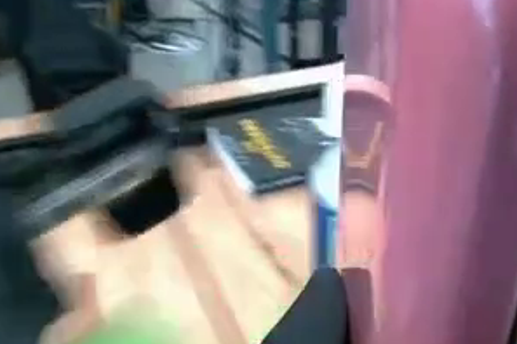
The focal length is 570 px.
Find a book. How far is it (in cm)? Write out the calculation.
Position in the image: (270, 141)
Endpoints: (222, 160), (325, 135)
Size in the image = sqrt((325 - 222)^2 + (160 - 135)^2) = 106 px
True size ≈ 12.2 cm
Distance = focal length * true size / size in the image = 570 * 12.2 / 106 = 65.6 cm
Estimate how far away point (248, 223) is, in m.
0.529
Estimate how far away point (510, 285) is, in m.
0.047
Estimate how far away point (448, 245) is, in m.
0.046
